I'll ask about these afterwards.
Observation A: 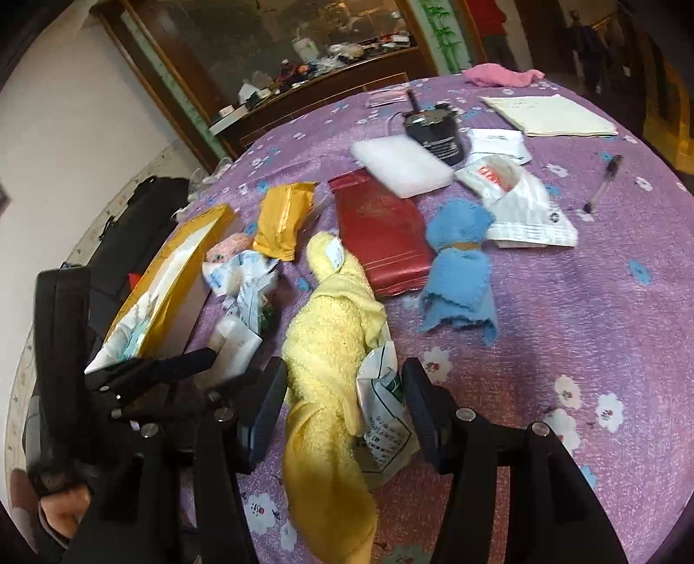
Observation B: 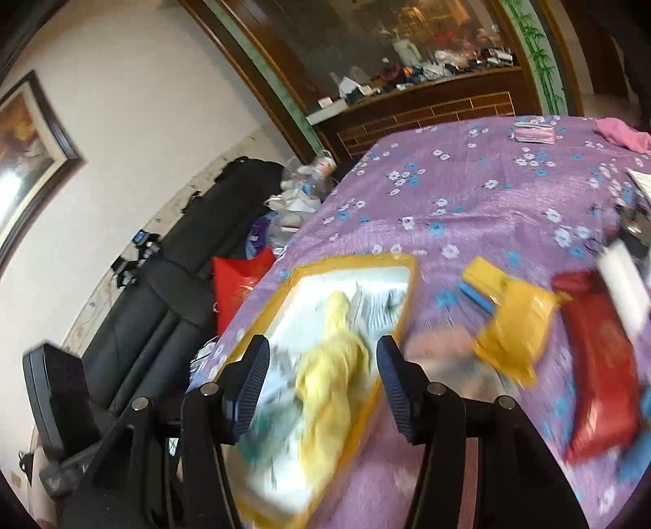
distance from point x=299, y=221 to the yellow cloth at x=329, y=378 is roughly ninety-four centimetres
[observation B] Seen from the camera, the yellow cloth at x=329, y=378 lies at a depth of eighteen centimetres.
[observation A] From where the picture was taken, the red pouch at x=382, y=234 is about nineteen centimetres away.
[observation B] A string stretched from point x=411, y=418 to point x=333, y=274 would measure twenty-seven centimetres.
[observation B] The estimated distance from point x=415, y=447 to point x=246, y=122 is one hundred eighty-nine centimetres.
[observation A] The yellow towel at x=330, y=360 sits twelve centimetres from the camera.
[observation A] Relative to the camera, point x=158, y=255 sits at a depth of thirty-eight centimetres.
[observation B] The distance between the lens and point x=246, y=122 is one hundred forty-seven centimetres.
